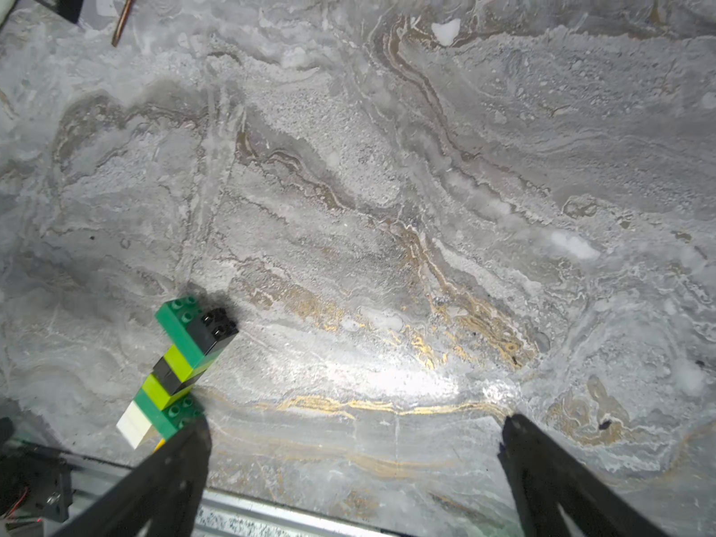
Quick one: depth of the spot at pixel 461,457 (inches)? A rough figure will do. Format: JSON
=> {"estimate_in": 10}
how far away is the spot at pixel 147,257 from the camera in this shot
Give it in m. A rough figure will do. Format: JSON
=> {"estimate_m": 0.33}
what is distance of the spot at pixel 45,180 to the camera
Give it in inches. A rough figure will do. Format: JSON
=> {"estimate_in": 14}
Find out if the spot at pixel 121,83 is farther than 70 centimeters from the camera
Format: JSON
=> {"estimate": false}
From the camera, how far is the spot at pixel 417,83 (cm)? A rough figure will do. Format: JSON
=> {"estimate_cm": 24}
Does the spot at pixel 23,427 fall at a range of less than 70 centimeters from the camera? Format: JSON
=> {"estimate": true}
